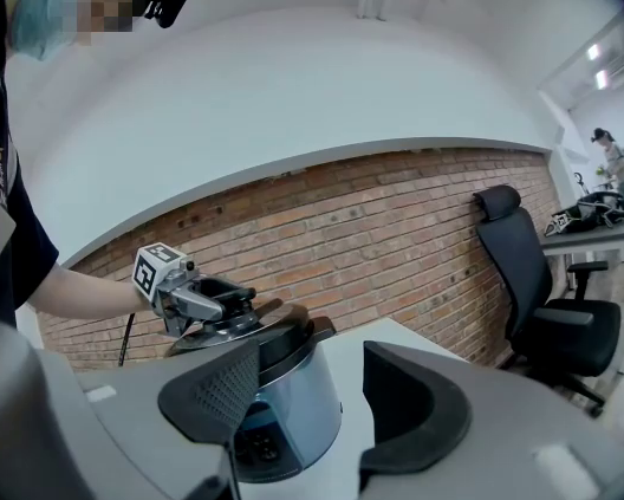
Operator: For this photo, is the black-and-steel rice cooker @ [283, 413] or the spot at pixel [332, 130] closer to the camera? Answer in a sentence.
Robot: From the camera's viewpoint, the closer of the black-and-steel rice cooker @ [283, 413] and the spot at pixel [332, 130] is the black-and-steel rice cooker @ [283, 413].
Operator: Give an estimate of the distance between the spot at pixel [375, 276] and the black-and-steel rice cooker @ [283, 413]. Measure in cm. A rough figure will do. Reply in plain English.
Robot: Straight-line distance, the spot at pixel [375, 276] to the black-and-steel rice cooker @ [283, 413]: 62 centimetres.
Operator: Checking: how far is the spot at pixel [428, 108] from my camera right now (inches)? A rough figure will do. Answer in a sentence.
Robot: In this image, the depth of the spot at pixel [428, 108] is roughly 26 inches.
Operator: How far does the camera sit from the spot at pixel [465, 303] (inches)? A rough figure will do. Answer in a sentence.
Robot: The spot at pixel [465, 303] sits 28 inches from the camera.
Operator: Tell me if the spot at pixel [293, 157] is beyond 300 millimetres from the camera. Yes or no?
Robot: yes
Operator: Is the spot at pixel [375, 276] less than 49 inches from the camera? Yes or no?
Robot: yes
